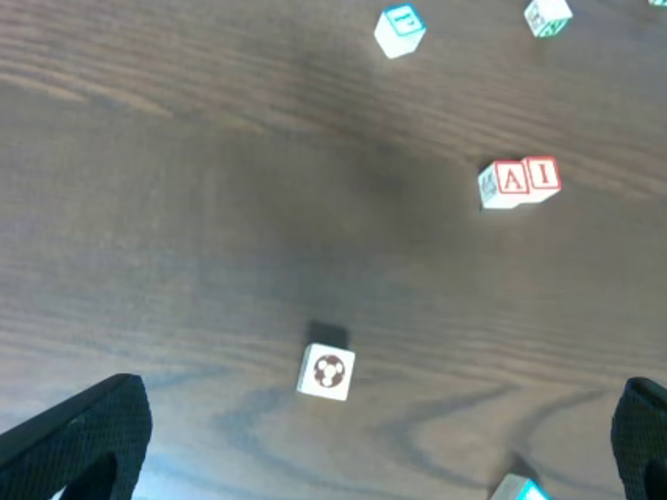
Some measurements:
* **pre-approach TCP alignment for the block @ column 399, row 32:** Right: 0.02 meters, then up: 0.03 meters.
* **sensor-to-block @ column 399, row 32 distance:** 0.43 meters.
